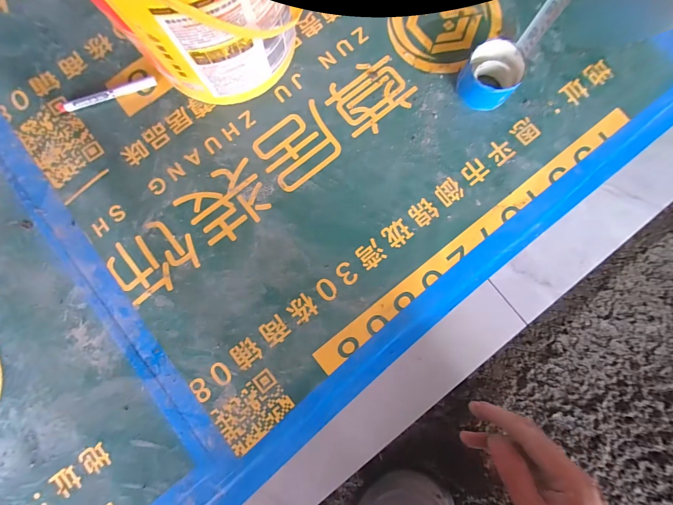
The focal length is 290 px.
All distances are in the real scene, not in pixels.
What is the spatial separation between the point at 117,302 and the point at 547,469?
1.693 feet

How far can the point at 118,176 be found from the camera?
0.417 m

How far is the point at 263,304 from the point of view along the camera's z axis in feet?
1.310

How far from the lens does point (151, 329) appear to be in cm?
39.8

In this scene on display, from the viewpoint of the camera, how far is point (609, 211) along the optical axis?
40.5cm

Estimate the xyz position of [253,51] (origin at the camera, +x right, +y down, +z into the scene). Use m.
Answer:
(-0.100, -0.244, 0.356)

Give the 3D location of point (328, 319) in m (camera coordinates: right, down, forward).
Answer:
(-0.011, 0.090, 0.398)

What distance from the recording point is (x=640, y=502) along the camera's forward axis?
14.36 inches

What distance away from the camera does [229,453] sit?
0.381 m

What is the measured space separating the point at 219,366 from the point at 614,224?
0.573m

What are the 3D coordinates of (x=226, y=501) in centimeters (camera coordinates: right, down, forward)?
(-14.2, 32.1, 37.9)

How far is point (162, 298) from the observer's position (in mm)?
399

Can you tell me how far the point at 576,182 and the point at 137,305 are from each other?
2.060ft

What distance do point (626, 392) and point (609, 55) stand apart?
1.516ft

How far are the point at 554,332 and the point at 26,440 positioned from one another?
70.4 cm

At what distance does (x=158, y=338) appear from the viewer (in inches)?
15.62

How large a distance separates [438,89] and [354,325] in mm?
358

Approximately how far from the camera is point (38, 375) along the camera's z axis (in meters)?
0.390
